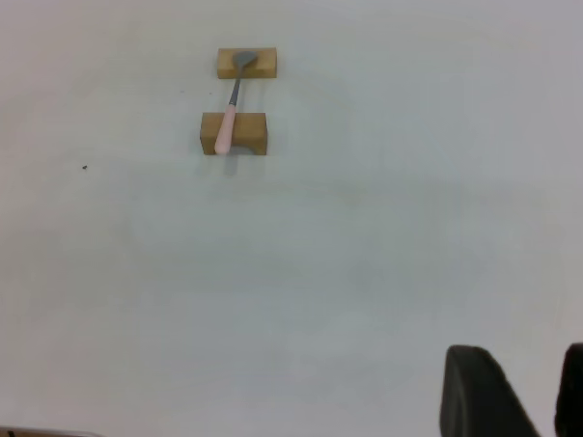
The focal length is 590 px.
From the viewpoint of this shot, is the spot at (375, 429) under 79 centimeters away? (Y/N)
Y
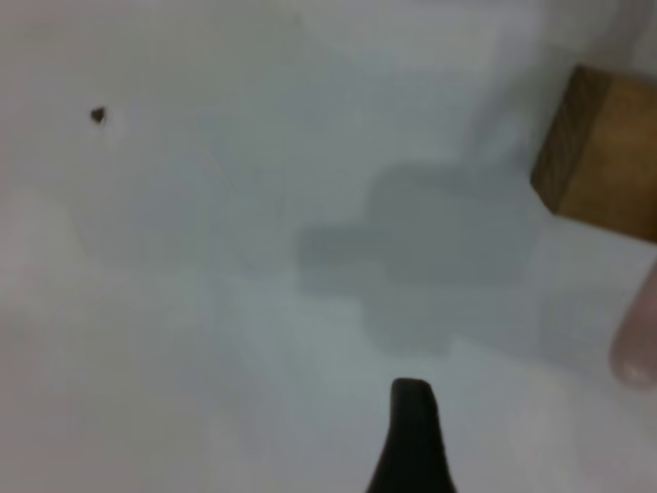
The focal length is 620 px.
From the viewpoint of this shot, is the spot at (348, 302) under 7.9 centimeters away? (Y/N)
N
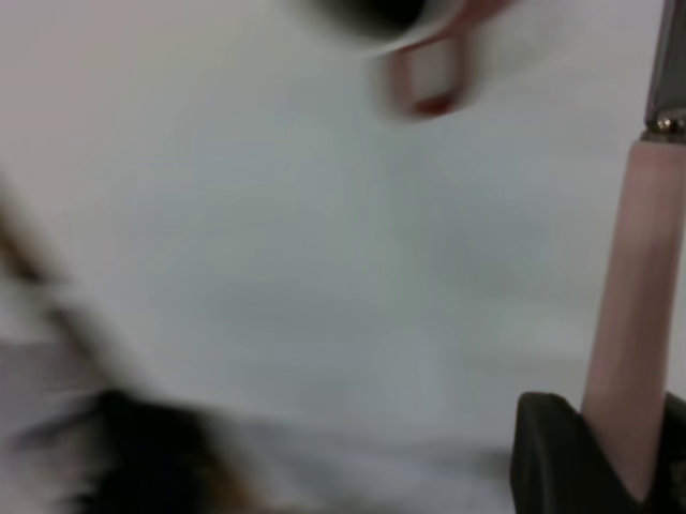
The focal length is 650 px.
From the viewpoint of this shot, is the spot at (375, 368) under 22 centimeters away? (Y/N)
N
